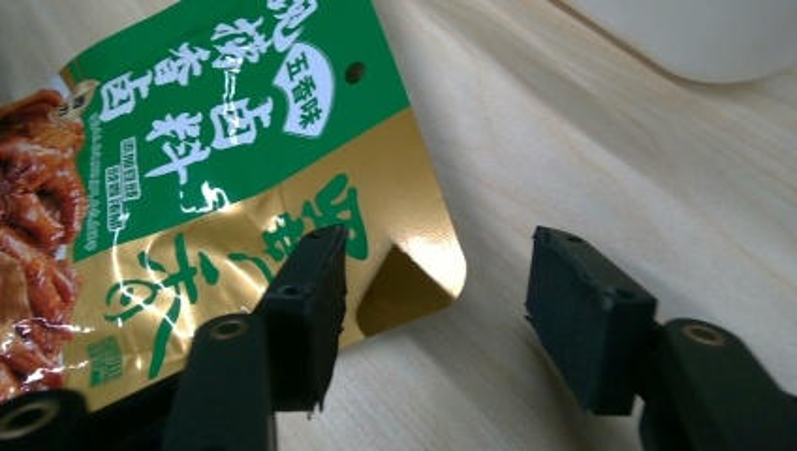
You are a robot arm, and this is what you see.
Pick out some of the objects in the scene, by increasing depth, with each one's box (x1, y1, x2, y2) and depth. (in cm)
white plastic container: [564, 0, 797, 83], 10.9 cm
green and gold packet: [0, 0, 464, 410], 15.0 cm

